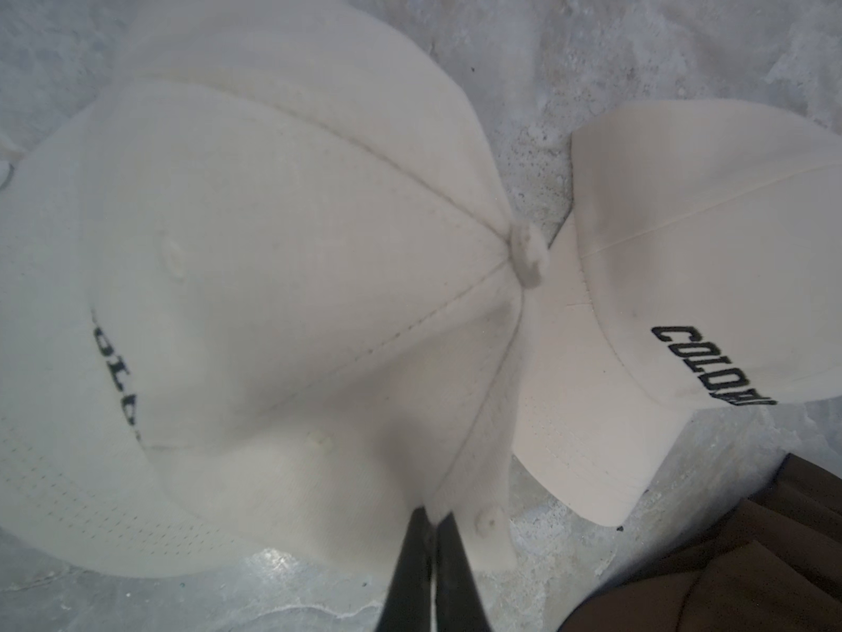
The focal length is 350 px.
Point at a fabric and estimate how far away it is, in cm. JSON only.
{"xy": [747, 277], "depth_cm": 14.8}
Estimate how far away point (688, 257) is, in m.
0.156
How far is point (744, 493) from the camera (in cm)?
30.9
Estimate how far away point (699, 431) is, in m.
0.274
